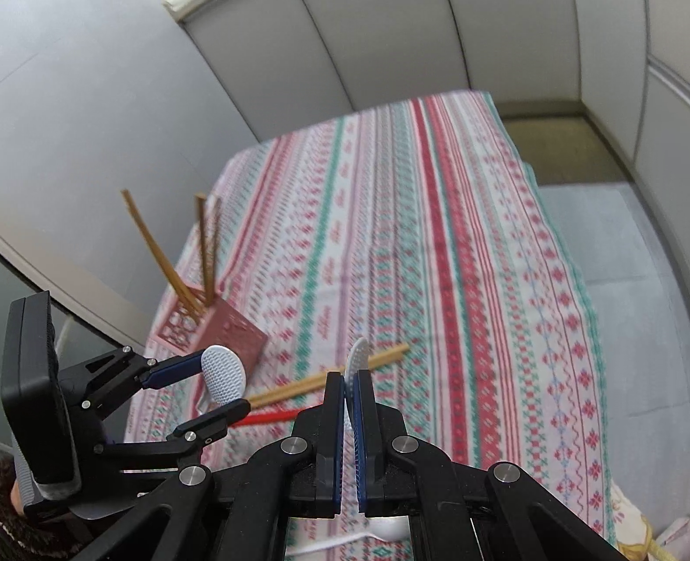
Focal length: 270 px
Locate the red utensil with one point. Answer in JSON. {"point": [268, 419]}
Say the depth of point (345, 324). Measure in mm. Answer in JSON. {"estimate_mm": 314}
